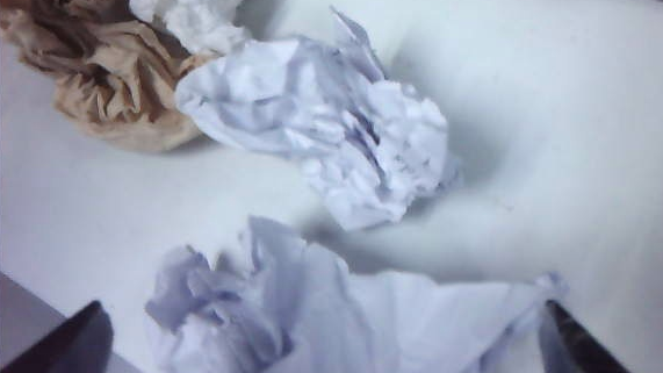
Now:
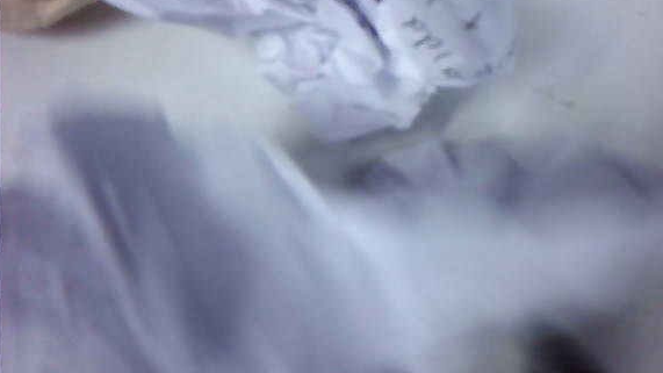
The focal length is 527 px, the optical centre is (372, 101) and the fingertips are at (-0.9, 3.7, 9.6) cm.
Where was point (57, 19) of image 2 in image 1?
[176, 146]
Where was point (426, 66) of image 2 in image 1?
[407, 183]
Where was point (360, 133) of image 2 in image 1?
[369, 223]
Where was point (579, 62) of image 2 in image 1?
[516, 179]
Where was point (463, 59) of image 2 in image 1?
[426, 181]
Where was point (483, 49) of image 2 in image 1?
[435, 176]
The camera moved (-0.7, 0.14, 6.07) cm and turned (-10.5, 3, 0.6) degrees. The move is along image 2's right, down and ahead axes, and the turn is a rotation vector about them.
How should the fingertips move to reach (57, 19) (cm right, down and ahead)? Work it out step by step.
Same point in image 1: (176, 146)
Lens distortion: small
Without the rotation = (176, 146) rotated by (10.5, -3, -0.6) degrees = (144, 51)
Parallax in x = 144 - 57 = 87 px
Pixels from centre = 144 - 372 = -228 px
Depth = (focal length * move right - pixels from centre * move ahead) / parallax = (527 * (-0.7) - (-228) * 6.07) / 87 = (-368.9 - (-1383.96)) / 87 = 1015.06 / 87 = 11.7 cm
Right of the camera = (x - centre x) * depth / focal length = (57 - 372) * 11.7 / 527 = -7.0 cm
Down from the camera = (y - centre y) * depth / focal length = (19 - 101) * 11.7 / 527 = -1.8 cm
Offset = (right, down, depth) - fingertips = (-7.0, -1.8, 11.7) - (-0.9, 3.7, 9.6) = (-6.1, -5.5, 2.1) cm
If I closed now, would that point be between the fingertips? no
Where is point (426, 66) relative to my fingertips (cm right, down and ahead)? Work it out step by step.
Same point in image 1: (407, 183)
Lens distortion: small
Without the rotation = (407, 183) rotated by (10.5, -3, -0.6) degrees = (379, 85)
Parallax in x = 379 - 426 = -47 px
Pixels from centre = 379 - 372 = 7 px
Depth = (focal length * move right - pixels from centre * move ahead) / parallax = (527 * (-0.7) - 7 * 6.07) / (-47) = (-368.9 - 42.49) / (-47) = -411.39 / (-47) = 8.8 cm
Right of the camera = (x - centre x) * depth / focal length = (426 - 372) * 8.8 / 527 = 0.9 cm
Down from the camera = (y - centre y) * depth / focal length = (66 - 101) * 8.8 / 527 = -0.6 cm
Offset = (right, down, depth) - fingertips = (0.9, -0.6, 8.8) - (-0.9, 3.7, 9.6) = (1.8, -4.3, -0.8) cm
If I closed now, would that point be between the fingertips? no
